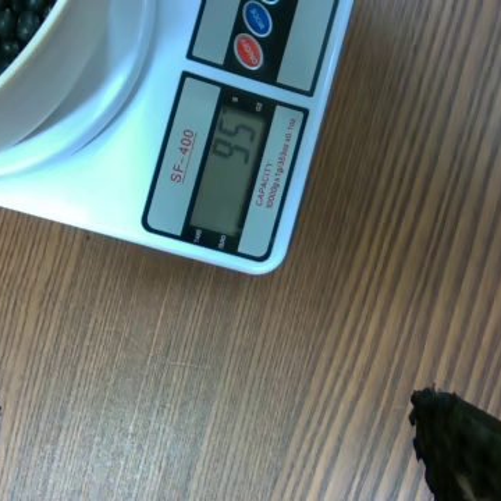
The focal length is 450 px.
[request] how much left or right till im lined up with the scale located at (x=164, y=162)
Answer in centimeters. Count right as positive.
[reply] -2.1
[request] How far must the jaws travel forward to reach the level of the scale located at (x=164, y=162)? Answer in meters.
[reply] 0.112
